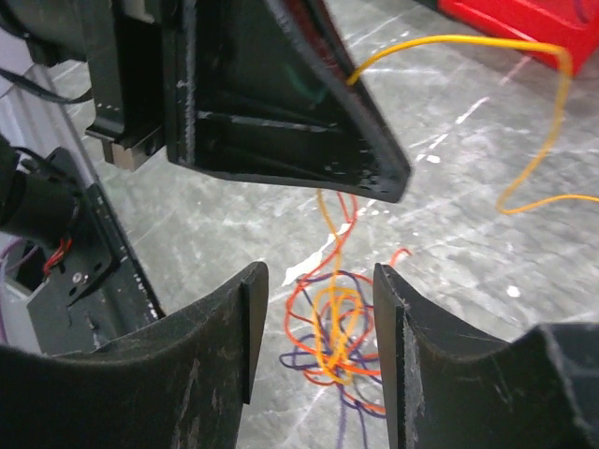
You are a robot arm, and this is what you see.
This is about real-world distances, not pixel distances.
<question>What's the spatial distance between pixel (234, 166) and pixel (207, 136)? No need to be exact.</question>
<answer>14mm.</answer>
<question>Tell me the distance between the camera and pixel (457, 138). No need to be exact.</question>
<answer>298mm.</answer>
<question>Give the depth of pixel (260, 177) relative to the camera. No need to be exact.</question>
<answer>150mm.</answer>
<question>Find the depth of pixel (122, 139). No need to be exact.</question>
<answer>129mm.</answer>
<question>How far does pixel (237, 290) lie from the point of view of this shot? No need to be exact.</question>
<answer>114mm.</answer>
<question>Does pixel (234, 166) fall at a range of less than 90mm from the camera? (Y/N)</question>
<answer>N.</answer>
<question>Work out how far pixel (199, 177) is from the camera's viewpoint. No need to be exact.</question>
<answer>404mm.</answer>
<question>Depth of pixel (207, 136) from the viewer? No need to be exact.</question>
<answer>141mm.</answer>
